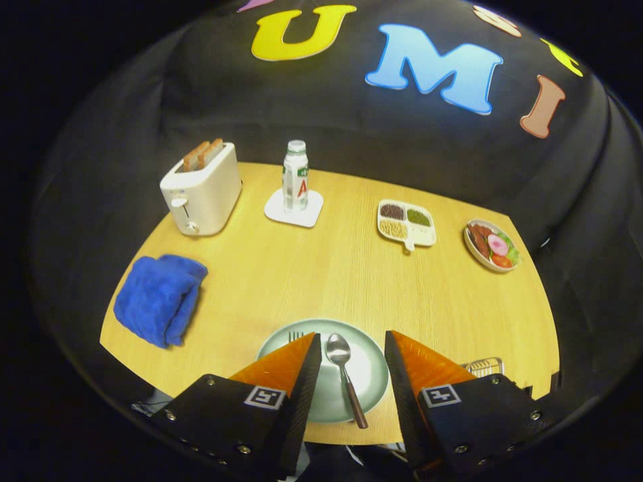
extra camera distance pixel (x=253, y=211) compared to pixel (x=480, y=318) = 18.8cm
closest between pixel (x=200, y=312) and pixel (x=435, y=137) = Pixel (x=200, y=312)
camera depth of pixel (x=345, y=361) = 28.6cm
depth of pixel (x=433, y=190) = 66.0cm
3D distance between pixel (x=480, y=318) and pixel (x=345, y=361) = 31.9cm
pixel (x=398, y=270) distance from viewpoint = 44.4cm
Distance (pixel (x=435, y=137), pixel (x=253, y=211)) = 56.3cm
